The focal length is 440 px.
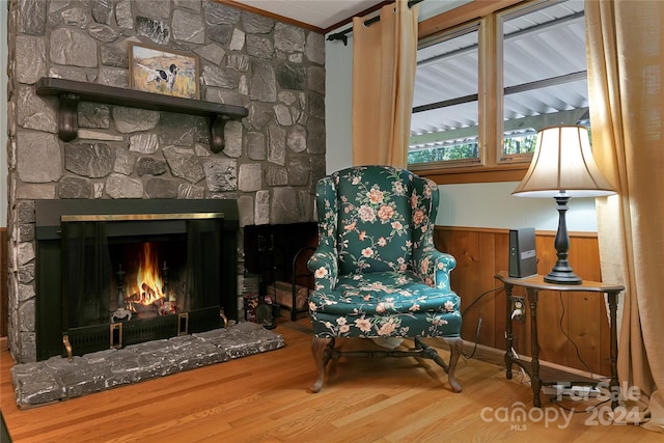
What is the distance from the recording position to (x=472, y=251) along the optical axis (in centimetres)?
266

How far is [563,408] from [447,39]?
2.25 meters

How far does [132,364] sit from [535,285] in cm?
199

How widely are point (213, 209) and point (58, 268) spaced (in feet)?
3.09

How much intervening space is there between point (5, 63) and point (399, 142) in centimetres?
249

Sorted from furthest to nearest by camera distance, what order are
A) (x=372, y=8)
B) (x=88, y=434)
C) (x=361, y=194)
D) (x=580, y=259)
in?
(x=372, y=8)
(x=361, y=194)
(x=580, y=259)
(x=88, y=434)

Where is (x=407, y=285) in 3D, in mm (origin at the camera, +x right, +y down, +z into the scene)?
(377, 323, 2203)

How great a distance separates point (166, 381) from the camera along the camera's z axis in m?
2.22

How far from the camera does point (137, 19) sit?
105 inches

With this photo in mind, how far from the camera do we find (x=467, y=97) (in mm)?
2799

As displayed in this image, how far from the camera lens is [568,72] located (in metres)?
2.34

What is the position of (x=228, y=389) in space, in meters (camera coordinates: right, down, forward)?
(-0.50, 0.81, 2.11)

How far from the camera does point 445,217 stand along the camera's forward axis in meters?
2.79

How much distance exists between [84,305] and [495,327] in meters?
2.32

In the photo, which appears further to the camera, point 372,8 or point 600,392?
point 372,8

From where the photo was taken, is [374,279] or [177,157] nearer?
[374,279]

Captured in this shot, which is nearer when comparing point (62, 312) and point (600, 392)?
point (600, 392)

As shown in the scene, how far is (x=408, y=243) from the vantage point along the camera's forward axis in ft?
8.43

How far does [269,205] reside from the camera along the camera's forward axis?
327 cm

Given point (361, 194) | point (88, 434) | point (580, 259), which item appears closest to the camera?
point (88, 434)

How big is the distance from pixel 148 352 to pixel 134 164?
1.11 m

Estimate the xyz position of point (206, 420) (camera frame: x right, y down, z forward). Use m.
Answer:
(-0.51, 0.82, 1.80)

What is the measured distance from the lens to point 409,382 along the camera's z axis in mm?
2162
